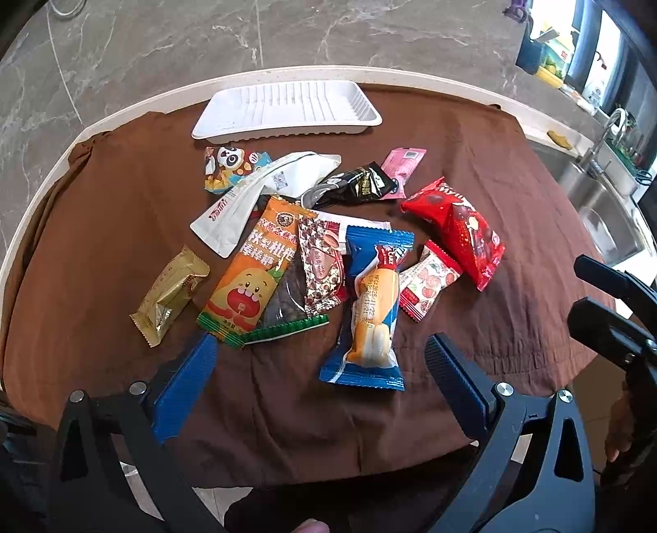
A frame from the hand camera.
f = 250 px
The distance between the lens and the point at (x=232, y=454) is 6.4 inches.
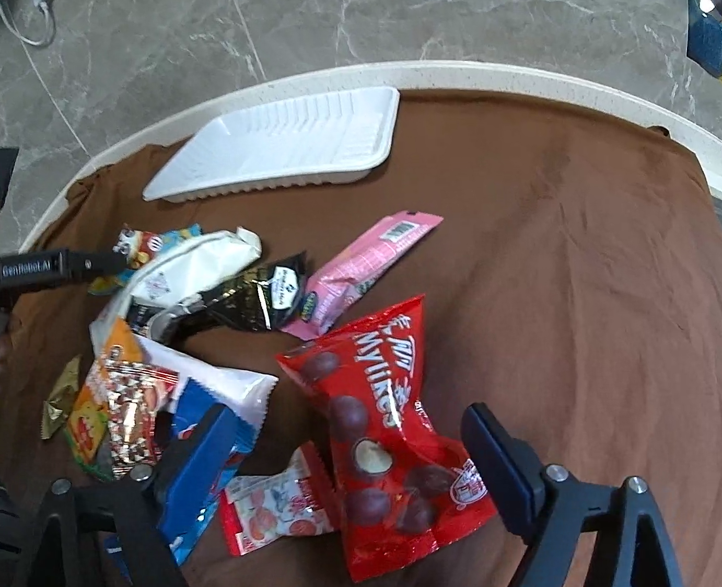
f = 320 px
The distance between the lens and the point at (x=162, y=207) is 12.4 inches.
